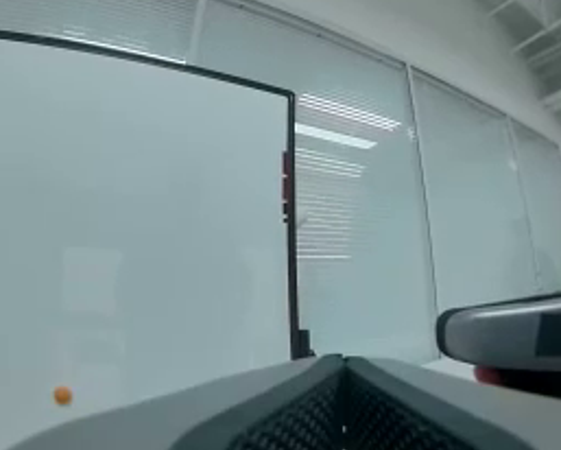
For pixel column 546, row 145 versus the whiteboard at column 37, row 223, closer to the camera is the whiteboard at column 37, row 223.
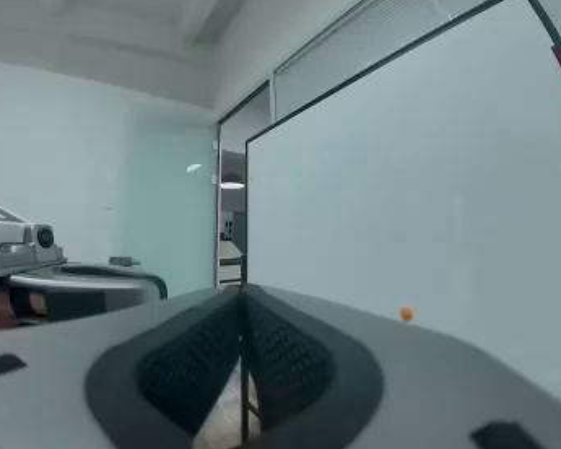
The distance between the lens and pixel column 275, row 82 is 1.51 m.
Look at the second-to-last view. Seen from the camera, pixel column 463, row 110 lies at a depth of 1.74 m.
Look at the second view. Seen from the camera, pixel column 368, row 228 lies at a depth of 0.69 m.
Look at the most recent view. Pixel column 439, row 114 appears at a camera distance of 0.51 m.
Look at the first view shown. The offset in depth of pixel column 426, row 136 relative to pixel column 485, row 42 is -0.52 m.
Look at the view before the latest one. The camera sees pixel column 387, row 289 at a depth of 1.29 m.
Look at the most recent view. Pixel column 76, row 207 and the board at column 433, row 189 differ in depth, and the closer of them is the board at column 433, row 189.
